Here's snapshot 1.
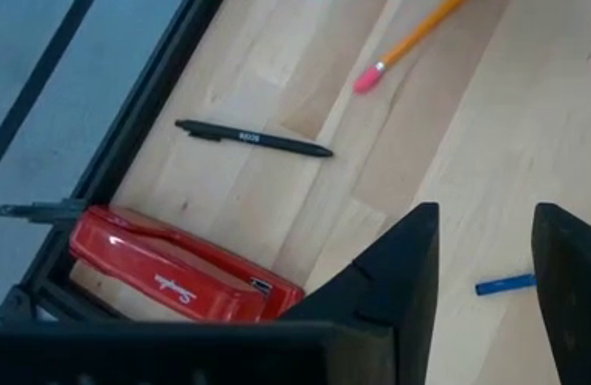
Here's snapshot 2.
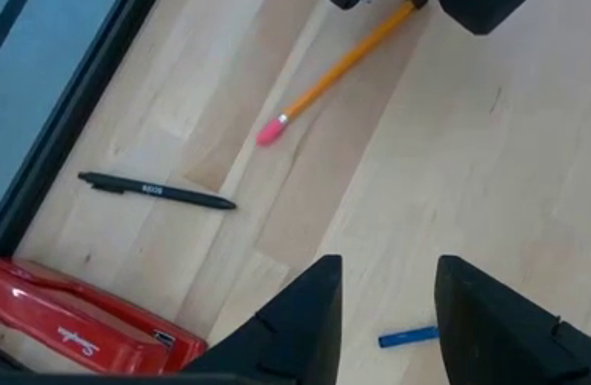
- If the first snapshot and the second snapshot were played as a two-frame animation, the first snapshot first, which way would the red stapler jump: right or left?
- Left.
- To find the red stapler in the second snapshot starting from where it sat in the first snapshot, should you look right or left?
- Left.
